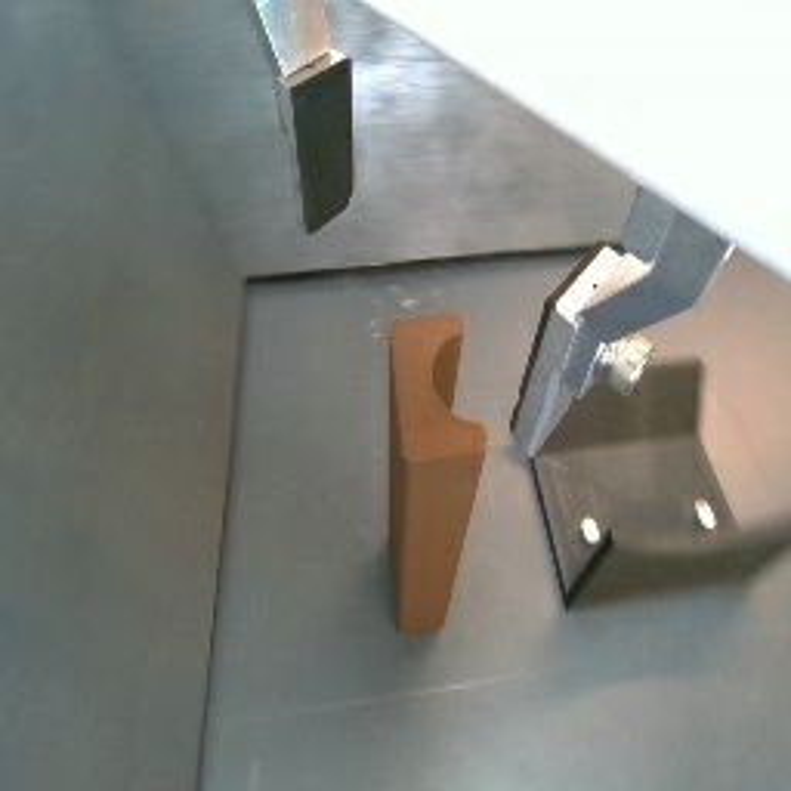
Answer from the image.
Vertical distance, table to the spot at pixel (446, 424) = 15.0 centimeters
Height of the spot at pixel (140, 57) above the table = 10.2 centimeters
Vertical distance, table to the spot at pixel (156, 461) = 4.4 centimeters
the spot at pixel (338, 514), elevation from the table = 0.0 centimeters
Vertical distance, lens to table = 28.8 centimeters
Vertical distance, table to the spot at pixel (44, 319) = 9.8 centimeters
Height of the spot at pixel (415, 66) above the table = 9.1 centimeters
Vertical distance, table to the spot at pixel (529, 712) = 0.0 centimeters
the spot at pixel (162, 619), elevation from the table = 3.1 centimeters
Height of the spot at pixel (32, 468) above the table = 8.7 centimeters
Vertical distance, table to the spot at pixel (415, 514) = 11.9 centimeters
